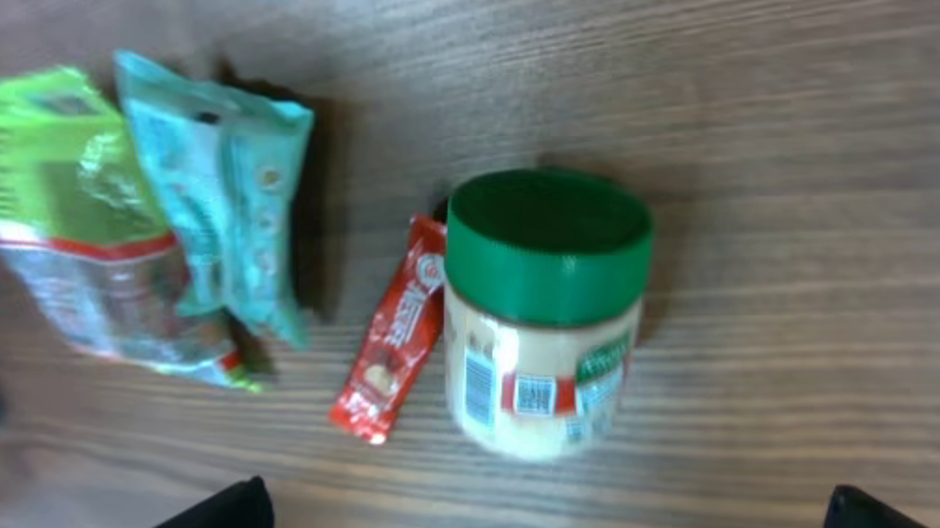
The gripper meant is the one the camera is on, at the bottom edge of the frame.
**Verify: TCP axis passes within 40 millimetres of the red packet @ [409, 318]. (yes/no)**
no

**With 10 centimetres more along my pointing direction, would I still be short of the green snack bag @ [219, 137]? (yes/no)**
yes

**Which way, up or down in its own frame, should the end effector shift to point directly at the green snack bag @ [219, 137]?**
up

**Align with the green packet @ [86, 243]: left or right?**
left

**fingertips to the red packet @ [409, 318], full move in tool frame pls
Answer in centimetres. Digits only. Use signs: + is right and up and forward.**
[-6.1, -4.9, 16.4]

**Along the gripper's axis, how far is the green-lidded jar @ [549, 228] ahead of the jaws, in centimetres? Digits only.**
9.6

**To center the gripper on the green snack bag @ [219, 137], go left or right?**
left

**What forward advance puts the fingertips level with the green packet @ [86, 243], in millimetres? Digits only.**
199

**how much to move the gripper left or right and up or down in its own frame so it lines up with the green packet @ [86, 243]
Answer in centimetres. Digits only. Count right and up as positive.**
[-22.3, -2.8]

